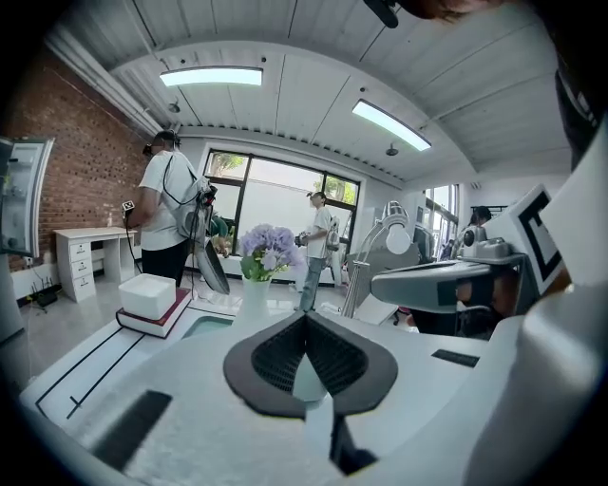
lens-to-spot at (354, 250) distance: 3.30 m
distance from camera to the spot at (341, 215): 3.28 m
estimated depth of the spot at (405, 131): 1.27 m
depth reading for the spot at (412, 284): 0.08 m
straight-line distance the spot at (338, 197) to the spot at (354, 250): 1.29 m
less depth (the spot at (403, 303) vs the spot at (338, 197)): the spot at (403, 303)
camera range to the spot at (282, 133): 2.31 m
3D distance between the spot at (403, 303) and the spot at (405, 131): 2.15 m
